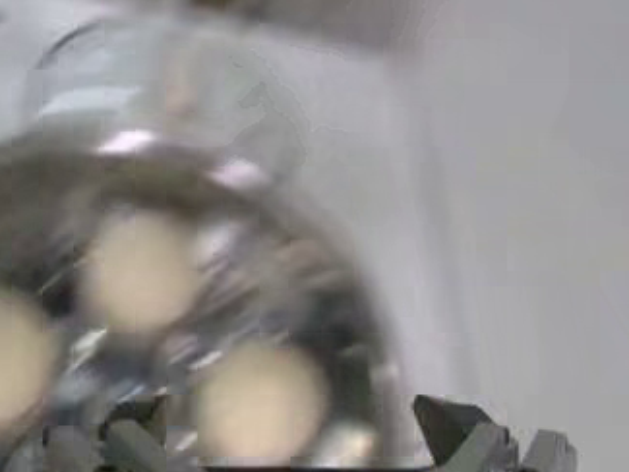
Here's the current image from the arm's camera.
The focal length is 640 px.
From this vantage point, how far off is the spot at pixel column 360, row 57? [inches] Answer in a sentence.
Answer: From where the picture was taken, the spot at pixel column 360, row 57 is about 33.1in away.
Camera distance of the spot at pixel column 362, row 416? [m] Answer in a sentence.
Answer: The estimated depth of the spot at pixel column 362, row 416 from the camera is 0.345m.
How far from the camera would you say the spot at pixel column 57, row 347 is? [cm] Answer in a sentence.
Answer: The range from the camera to the spot at pixel column 57, row 347 is 36.1cm.
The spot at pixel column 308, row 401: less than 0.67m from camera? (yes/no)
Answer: Yes
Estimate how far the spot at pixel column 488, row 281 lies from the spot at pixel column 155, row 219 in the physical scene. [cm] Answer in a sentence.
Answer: The actual distance between the spot at pixel column 155, row 219 and the spot at pixel column 488, row 281 is close to 37.2cm.
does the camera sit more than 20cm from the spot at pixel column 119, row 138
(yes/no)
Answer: Yes
